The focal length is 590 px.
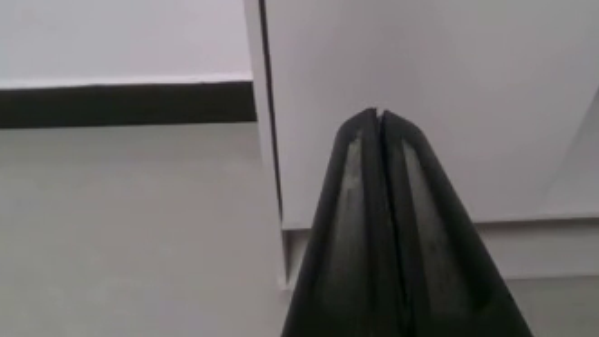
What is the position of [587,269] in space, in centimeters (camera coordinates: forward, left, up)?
(65.6, -32.6, -11.4)

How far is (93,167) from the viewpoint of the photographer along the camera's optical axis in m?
0.745

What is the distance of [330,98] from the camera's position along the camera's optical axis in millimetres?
419

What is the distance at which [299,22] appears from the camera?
0.366m

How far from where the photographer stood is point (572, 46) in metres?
0.384

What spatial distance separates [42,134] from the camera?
77.5 cm

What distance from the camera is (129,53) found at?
2.317 feet

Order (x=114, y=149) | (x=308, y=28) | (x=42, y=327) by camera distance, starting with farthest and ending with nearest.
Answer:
(x=114, y=149) > (x=42, y=327) > (x=308, y=28)

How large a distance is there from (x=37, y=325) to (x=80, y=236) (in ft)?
0.352

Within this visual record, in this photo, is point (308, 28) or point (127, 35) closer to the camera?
point (308, 28)

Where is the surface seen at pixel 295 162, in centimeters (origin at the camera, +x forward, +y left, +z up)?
(47.0, 0.4, 0.5)

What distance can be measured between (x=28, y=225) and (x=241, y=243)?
0.819ft

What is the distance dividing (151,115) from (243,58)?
0.147 metres

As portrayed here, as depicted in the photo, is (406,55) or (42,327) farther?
(42,327)

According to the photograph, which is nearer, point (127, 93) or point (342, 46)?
point (342, 46)

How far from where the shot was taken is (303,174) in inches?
19.02

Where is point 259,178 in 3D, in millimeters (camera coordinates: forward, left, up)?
(728, 50, -12)

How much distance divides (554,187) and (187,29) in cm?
43.3

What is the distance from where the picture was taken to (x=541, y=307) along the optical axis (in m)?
0.637

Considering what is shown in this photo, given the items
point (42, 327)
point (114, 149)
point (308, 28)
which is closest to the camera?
point (308, 28)

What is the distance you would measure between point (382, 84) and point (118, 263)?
1.323ft

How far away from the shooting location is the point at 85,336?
623mm

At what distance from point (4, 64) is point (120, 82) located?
0.434 feet
